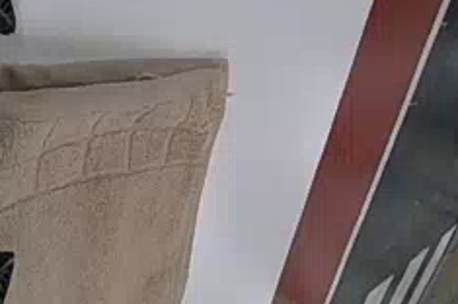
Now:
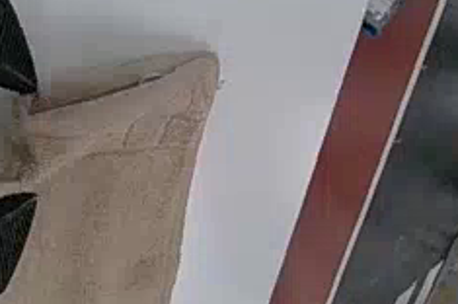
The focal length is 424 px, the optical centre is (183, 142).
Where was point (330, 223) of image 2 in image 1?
[343, 188]
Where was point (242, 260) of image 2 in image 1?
[254, 223]
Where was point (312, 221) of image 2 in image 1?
[325, 186]
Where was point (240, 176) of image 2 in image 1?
[251, 126]
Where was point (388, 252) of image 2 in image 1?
[402, 216]
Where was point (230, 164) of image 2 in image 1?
[240, 111]
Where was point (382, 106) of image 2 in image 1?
[399, 66]
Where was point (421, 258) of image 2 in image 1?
[435, 222]
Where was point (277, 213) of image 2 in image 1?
[294, 170]
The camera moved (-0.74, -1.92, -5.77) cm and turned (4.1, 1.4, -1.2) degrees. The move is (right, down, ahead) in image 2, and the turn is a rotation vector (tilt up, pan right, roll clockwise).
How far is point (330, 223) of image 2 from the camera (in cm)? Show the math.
Same point in image 1: (343, 188)
Lens distortion: small
Corrected for the turn = (343, 188) rotated by (-4.1, -1.4, 1.2) degrees = (332, 222)
Shift in x = 332 − 330 = 2 px, too small to triangulate
Depth by eye ≈ 269.8 cm
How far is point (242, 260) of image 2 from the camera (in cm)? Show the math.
Same point in image 1: (254, 223)
Lens distortion: small
Corrected for the turn = (254, 223) rotated by (-4.1, -1.4, 1.2) degrees = (242, 256)
Shift in y = 256 − 260 = -4 px, too small to triangulate
Depth by eye ≈ 45.8 cm
